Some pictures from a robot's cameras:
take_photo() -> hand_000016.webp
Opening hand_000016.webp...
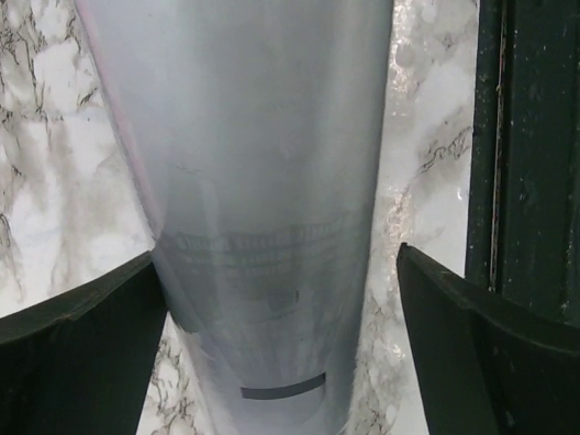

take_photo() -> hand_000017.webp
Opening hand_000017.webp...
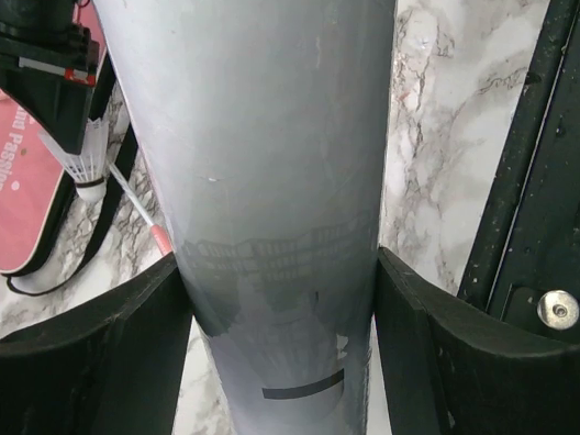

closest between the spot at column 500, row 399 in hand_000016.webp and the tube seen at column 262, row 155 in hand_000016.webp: spot at column 500, row 399 in hand_000016.webp
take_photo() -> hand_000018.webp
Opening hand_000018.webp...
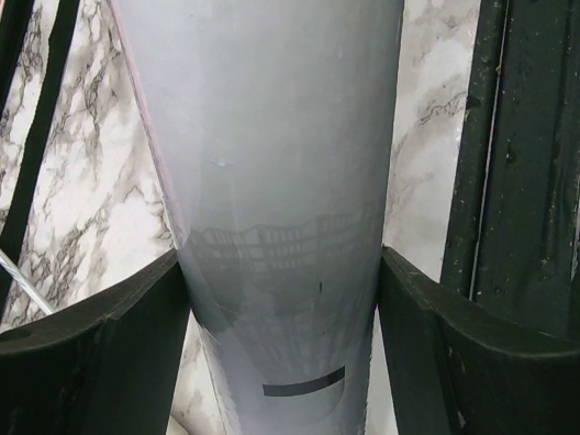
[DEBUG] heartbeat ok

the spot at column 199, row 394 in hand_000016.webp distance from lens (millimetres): 287
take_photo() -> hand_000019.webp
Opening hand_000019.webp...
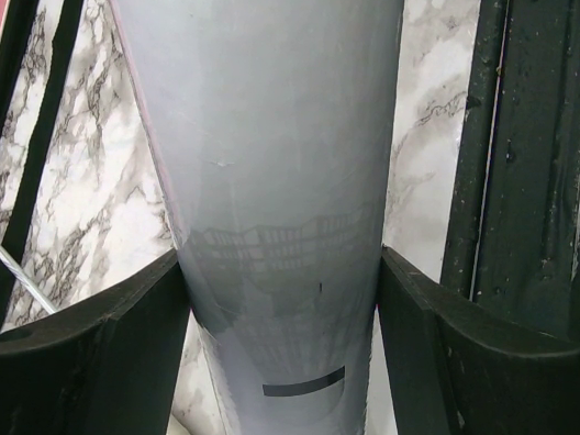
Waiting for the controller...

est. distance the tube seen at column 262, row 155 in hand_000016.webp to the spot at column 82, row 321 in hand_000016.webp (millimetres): 53
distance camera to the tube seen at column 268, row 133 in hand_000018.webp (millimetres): 84
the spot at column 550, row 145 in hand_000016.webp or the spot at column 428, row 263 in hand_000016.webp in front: spot at column 428, row 263 in hand_000016.webp
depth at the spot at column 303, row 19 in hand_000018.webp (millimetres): 74
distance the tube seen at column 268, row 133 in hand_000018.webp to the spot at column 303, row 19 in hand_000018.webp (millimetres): 22
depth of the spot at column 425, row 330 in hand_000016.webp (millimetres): 116
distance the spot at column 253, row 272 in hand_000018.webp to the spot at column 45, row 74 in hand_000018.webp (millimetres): 374
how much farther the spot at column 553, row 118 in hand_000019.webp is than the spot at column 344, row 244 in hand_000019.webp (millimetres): 196
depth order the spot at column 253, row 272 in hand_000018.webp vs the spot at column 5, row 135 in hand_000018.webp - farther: spot at column 5, row 135 in hand_000018.webp
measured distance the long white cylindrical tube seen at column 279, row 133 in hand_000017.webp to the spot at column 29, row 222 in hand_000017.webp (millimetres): 485
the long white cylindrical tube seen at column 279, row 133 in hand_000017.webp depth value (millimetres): 83
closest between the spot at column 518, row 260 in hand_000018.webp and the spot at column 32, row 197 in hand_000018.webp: spot at column 518, row 260 in hand_000018.webp
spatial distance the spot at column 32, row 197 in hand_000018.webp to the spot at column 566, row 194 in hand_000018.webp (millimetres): 426
